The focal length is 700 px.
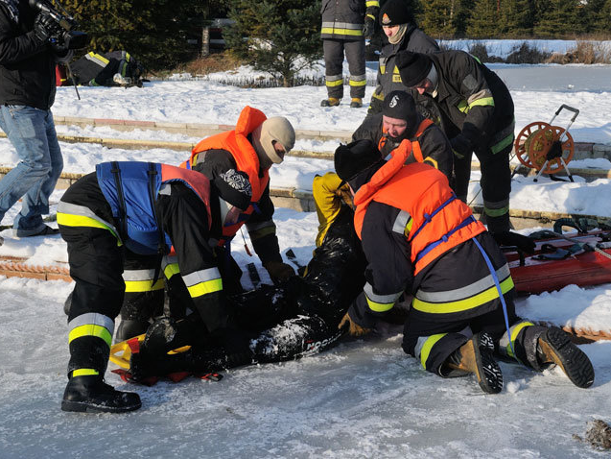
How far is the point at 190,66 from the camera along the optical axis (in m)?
18.1

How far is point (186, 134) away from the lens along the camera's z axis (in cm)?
874

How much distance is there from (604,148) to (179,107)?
18.2 feet

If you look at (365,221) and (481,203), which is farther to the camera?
(481,203)

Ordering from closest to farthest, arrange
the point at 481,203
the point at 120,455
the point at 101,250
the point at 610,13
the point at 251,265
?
the point at 120,455 → the point at 101,250 → the point at 251,265 → the point at 481,203 → the point at 610,13

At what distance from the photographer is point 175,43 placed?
16.3m

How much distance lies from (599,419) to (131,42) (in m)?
14.3

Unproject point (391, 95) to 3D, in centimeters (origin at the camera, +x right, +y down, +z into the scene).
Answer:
(53, -82, 426)

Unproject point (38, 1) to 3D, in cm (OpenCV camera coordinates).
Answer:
(-186, -159, 488)

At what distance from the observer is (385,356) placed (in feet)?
11.9

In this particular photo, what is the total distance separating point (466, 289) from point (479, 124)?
5.74 feet

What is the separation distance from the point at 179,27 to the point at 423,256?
46.9 ft

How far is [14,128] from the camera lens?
498 centimetres

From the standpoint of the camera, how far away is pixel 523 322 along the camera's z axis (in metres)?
3.34

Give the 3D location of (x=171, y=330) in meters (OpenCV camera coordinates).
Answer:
(-0.65, 0.49, 3.36)

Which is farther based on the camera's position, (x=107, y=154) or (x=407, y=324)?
(x=107, y=154)

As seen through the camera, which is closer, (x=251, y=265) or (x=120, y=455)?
(x=120, y=455)

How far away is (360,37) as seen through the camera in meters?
9.34

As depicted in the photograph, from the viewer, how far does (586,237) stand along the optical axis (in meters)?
4.39

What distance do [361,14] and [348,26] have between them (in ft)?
0.81

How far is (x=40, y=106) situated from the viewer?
5.05m

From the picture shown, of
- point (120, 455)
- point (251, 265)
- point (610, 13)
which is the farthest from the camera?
point (610, 13)

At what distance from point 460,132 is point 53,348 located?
302 centimetres
